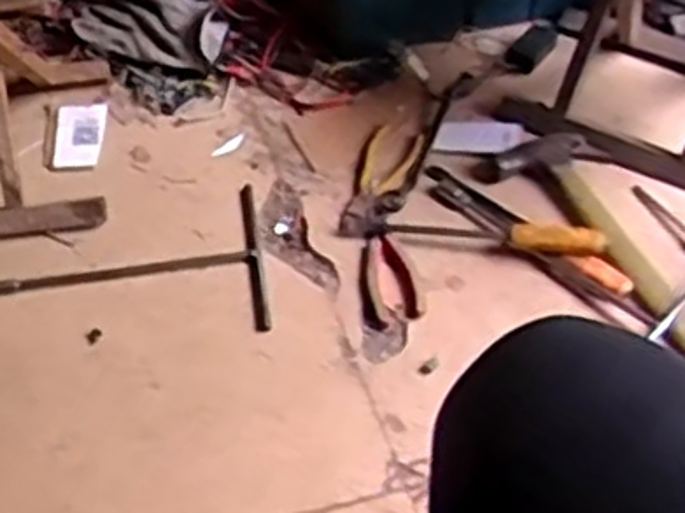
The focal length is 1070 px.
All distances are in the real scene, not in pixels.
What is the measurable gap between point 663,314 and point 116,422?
557 millimetres

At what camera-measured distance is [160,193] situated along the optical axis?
120.9 cm

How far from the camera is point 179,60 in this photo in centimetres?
130.6

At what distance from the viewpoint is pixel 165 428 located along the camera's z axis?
1.013 m

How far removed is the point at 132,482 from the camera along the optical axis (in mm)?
975

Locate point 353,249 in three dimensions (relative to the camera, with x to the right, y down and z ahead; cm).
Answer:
(1.0, -0.7, 116.3)

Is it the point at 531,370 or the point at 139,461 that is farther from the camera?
the point at 139,461

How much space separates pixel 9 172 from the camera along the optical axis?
3.753 feet

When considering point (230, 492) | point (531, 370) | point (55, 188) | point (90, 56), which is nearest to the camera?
point (531, 370)

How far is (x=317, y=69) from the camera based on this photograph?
134.0cm

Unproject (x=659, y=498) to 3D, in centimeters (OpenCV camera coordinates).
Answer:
(13.2, 10.2, 45.6)

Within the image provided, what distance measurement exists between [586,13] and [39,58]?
688mm

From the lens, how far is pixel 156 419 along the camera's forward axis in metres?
1.021

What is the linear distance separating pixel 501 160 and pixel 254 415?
43.3cm

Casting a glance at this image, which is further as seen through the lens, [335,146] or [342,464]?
[335,146]

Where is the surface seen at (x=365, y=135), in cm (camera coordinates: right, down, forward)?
(2.5, -14.0, 127.0)

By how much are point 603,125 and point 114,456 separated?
2.310 feet

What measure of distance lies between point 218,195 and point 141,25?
252 mm

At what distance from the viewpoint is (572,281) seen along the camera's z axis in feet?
3.775

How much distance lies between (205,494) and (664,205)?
615mm

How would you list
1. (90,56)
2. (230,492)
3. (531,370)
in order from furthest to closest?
(90,56) > (230,492) > (531,370)

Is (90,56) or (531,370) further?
(90,56)

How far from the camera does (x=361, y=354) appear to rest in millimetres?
1078
